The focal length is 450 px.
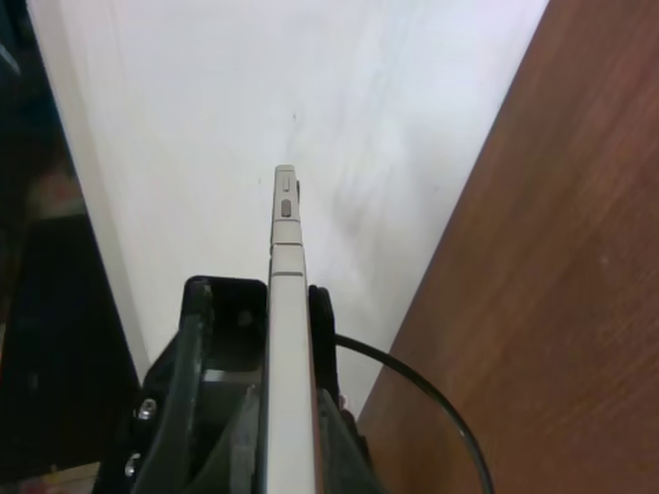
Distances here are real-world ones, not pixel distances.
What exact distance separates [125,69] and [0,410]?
1047mm

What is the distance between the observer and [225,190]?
0.41 metres

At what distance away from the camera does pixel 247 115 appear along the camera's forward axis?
1.198 ft

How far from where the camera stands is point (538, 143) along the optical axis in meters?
0.40

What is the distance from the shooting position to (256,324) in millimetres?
219

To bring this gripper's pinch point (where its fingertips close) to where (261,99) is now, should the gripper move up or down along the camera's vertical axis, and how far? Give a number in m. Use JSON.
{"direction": "up", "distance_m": 0.155}

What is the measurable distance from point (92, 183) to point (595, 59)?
407 millimetres

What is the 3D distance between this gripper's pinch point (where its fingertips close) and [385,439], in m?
0.75

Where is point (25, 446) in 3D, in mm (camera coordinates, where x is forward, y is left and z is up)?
(958, 692, -455)

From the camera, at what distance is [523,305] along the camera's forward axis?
0.43 metres

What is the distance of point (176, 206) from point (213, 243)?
62 mm

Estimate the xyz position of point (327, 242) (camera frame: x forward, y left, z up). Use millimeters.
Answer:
(505, 3, 5)

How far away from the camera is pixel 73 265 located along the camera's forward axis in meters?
1.28

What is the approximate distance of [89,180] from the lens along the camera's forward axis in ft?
1.19

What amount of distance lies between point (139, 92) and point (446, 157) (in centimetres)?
29.8

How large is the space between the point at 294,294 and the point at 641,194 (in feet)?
1.02

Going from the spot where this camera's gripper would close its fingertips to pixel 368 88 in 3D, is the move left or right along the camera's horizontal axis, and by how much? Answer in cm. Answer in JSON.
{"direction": "right", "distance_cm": 4.0}

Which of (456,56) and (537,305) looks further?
(537,305)

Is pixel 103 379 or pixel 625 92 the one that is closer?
pixel 625 92

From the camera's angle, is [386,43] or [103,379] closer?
[386,43]

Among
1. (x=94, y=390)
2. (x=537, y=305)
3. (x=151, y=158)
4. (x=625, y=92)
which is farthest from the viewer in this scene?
(x=94, y=390)

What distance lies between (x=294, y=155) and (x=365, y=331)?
1.125 ft

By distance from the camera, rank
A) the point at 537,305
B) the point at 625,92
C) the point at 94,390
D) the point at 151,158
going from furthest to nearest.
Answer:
the point at 94,390
the point at 537,305
the point at 151,158
the point at 625,92

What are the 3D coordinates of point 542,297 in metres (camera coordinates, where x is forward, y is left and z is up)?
(0.410, -0.189, -0.045)

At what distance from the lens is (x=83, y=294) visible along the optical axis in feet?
3.95

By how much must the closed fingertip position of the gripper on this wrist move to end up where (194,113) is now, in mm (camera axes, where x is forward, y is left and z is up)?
(254, 101, 142)

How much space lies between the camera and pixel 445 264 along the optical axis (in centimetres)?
55.0
